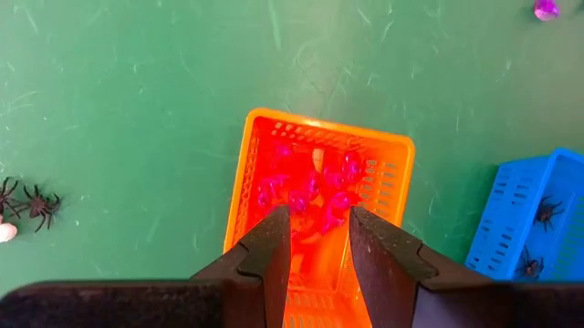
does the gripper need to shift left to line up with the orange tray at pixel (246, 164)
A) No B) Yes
B
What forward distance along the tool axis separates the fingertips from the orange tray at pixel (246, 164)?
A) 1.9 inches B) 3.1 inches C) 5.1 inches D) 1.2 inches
B
